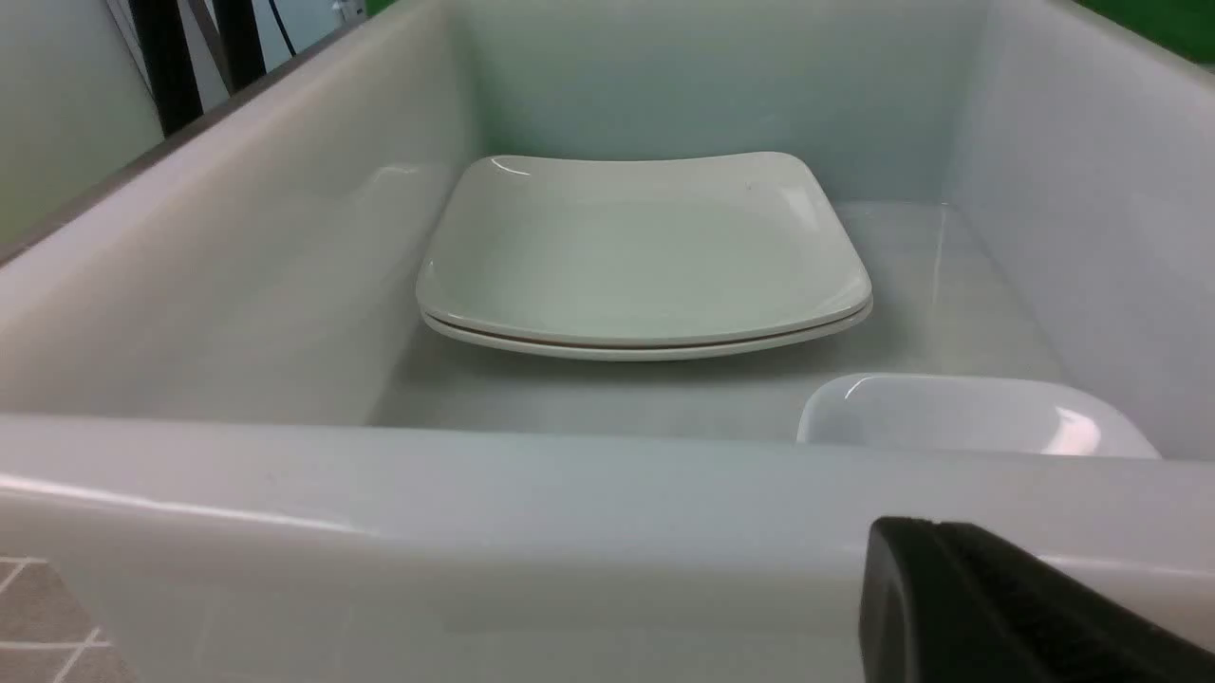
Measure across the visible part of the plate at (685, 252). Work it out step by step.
Real size ~ 23.1 cm
Edge pixels: (427, 254), (854, 248)
Size in the image = sqrt((854 - 427)**2 + (254 - 248)**2) = 427 px
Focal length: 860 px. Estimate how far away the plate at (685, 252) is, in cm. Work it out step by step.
Distance = focal length * real size / size in the image = 860 * 23.1 / 427 = 46.5 cm
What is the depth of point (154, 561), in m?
0.144
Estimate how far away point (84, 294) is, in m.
0.234
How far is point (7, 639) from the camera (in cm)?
28.8
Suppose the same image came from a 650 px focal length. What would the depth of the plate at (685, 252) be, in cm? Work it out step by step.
Distance = focal length * real size / size in the image = 650 * 23.1 / 427 = 35.2 cm
